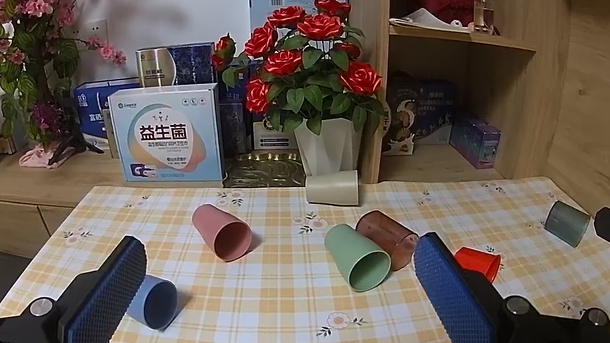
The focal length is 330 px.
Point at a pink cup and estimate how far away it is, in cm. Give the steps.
Position in the image: (230, 239)
Endpoints: (199, 207), (245, 253)
Size in the image = sqrt((245 - 199)**2 + (253 - 207)**2) = 65 px
True size ~ 11.0 cm
Depth = focal length * true size / size in the image = 330 * 11.0 / 65 = 55.8 cm
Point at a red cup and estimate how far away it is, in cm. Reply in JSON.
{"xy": [486, 263], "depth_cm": 38.5}
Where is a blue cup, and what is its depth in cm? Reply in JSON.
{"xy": [152, 307], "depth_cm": 38.1}
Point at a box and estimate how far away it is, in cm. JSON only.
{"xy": [167, 131], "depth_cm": 76.2}
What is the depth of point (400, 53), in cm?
94.0
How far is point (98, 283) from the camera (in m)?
0.079
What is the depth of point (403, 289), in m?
0.433
